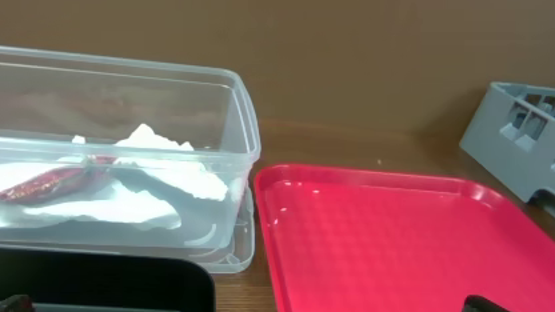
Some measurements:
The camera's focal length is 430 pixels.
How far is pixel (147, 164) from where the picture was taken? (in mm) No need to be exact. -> I'd estimate 289 mm.
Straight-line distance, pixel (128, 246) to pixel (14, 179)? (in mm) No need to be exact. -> That's roughly 96 mm.
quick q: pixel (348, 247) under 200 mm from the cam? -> Nope
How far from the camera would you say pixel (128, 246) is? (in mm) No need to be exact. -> I'd estimate 332 mm.
